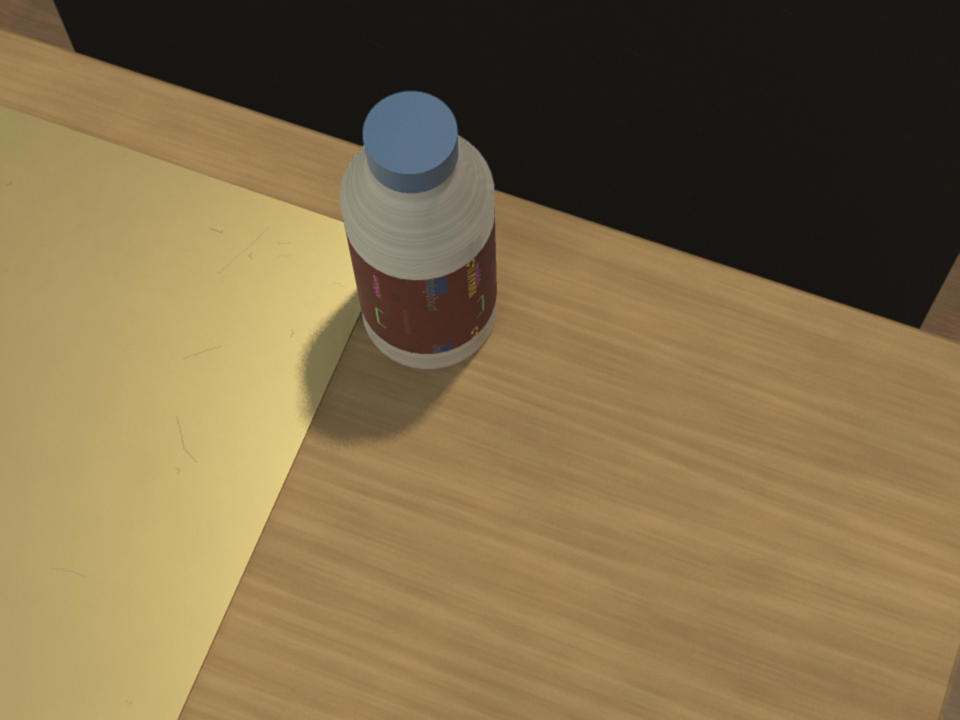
Weighing point (540, 221) against the bottle @ (421, 233) for camera distance, the nearer is the bottle @ (421, 233).
Seen from the camera, point (571, 420) lies at a depth of 26.3in.
The depth of point (496, 681) is 24.9in.
